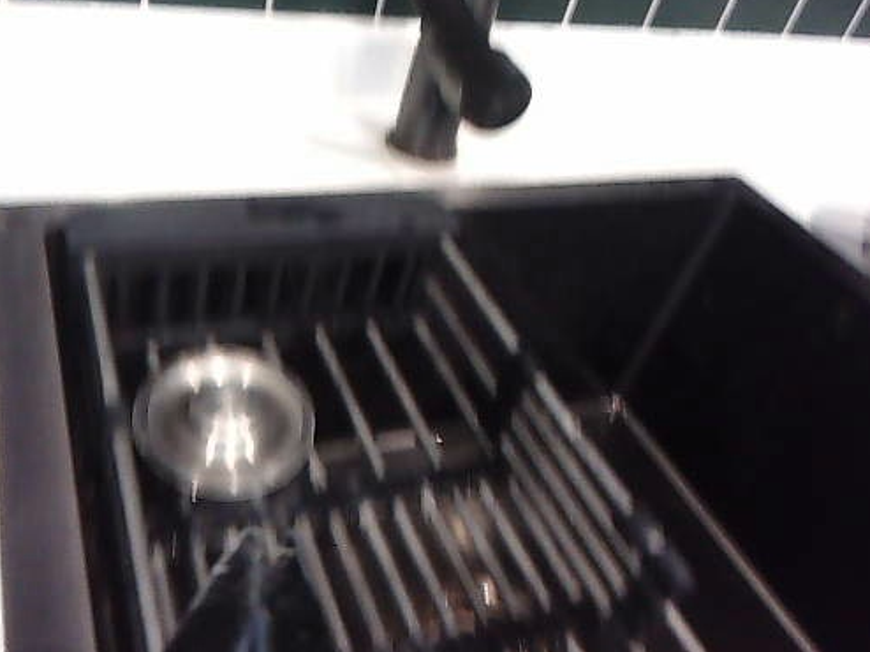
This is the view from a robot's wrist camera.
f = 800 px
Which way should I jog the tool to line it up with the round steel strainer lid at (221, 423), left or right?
left

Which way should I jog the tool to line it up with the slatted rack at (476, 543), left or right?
right

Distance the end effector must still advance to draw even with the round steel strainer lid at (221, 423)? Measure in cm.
22 cm

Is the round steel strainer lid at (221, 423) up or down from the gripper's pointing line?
down

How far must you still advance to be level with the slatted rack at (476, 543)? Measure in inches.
8 in

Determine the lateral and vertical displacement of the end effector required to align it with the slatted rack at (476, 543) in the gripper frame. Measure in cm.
right by 7 cm, down by 22 cm

